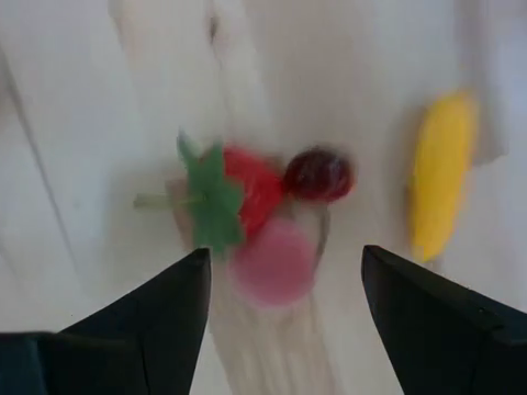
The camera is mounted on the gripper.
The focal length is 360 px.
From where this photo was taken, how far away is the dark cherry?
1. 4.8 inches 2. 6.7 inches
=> 1. 4.8 inches
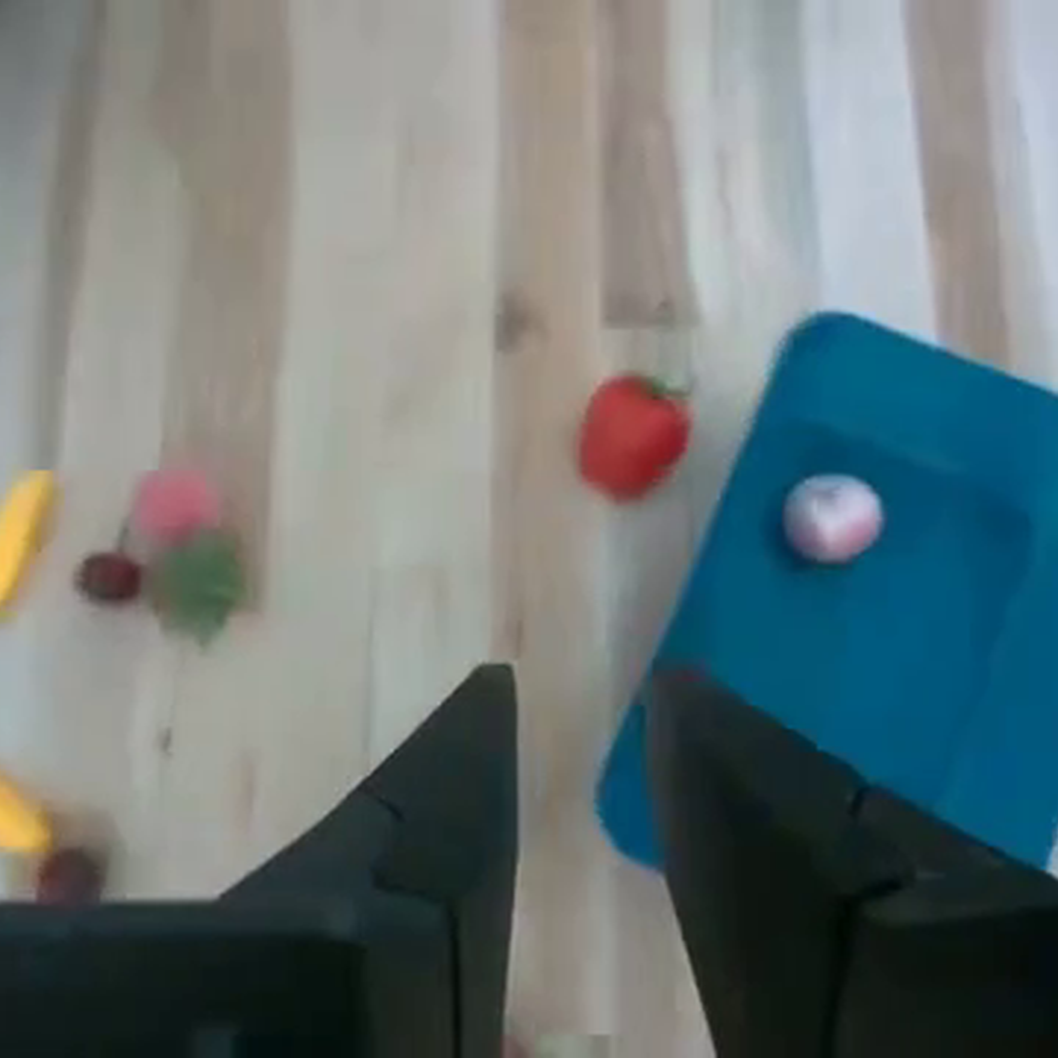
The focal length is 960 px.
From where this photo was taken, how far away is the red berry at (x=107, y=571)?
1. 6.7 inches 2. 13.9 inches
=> 2. 13.9 inches
